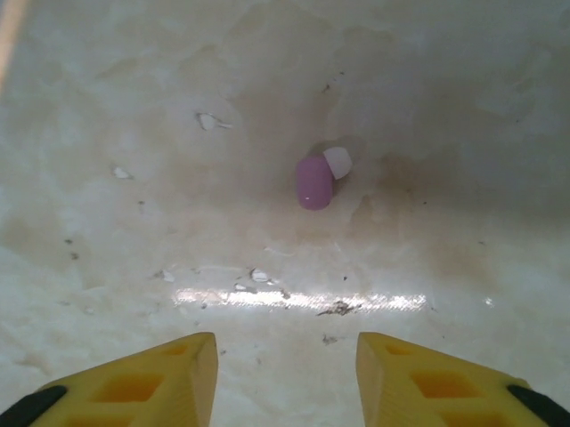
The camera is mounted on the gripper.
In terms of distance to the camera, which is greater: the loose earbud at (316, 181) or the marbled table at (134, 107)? The marbled table
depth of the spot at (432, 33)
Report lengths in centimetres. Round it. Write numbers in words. Thirteen centimetres
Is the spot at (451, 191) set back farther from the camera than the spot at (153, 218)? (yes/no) No
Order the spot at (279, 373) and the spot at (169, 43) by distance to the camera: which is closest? The spot at (169, 43)
